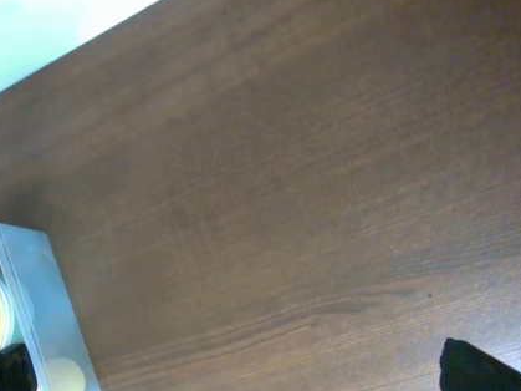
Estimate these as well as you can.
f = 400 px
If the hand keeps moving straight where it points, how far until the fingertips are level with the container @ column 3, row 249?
28.5 cm
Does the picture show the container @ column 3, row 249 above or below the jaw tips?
above
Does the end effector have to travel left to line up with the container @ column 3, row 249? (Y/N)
Y
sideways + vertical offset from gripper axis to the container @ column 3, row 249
23.1 cm left; 12.8 cm down
